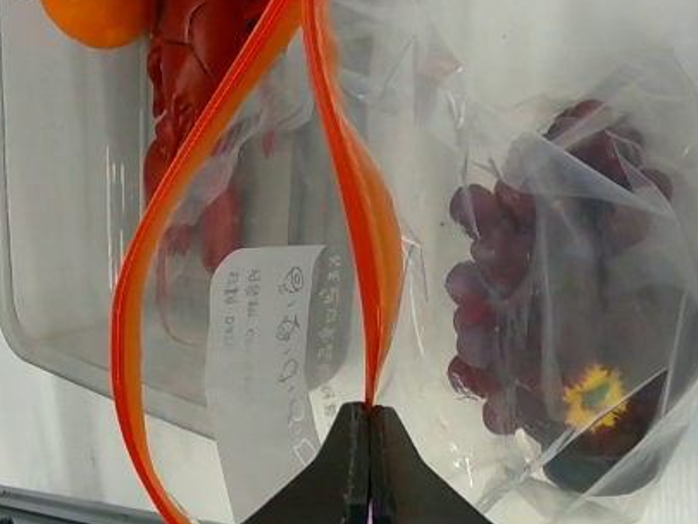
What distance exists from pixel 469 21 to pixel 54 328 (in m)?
0.377

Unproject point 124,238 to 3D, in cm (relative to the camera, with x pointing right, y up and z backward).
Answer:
(-18.1, 1.8, -55.9)

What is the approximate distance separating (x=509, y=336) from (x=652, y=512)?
0.127m

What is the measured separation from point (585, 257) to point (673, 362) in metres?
0.060

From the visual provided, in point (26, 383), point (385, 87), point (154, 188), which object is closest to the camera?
point (385, 87)

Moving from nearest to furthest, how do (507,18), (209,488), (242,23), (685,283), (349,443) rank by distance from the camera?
(349,443), (685,283), (507,18), (242,23), (209,488)

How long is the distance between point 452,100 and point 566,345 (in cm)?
15.6

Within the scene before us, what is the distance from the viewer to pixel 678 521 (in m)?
0.319

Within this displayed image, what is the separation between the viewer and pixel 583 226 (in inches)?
11.71

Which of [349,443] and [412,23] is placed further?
[412,23]

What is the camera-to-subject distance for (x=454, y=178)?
1.233 ft

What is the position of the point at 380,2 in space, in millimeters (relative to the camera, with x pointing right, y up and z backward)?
(18, 144, -390)

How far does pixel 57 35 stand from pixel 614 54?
15.56 inches

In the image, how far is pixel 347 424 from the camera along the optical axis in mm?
125

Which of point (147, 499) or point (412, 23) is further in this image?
point (147, 499)

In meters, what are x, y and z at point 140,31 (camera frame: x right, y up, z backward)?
(-0.148, 0.163, -0.504)

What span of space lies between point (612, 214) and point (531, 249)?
0.125 feet

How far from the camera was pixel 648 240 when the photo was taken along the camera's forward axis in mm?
296

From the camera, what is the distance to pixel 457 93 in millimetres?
378

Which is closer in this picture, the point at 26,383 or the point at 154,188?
the point at 154,188

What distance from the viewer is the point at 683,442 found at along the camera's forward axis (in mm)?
317

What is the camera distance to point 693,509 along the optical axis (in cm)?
31.5

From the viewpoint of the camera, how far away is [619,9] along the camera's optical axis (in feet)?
1.071
